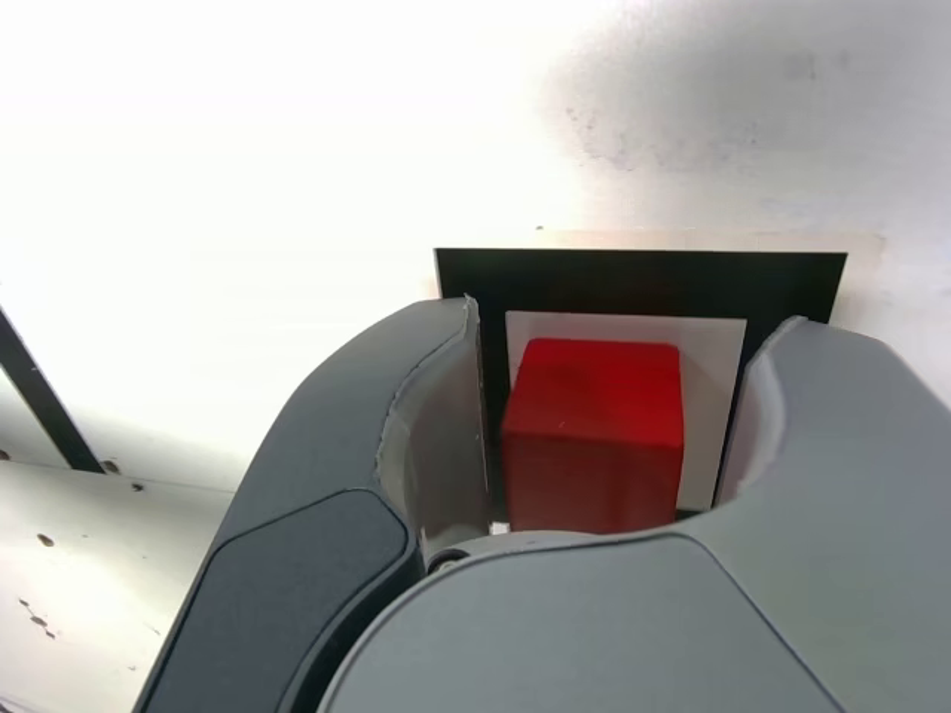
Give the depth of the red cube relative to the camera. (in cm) The depth is 12.8 cm.
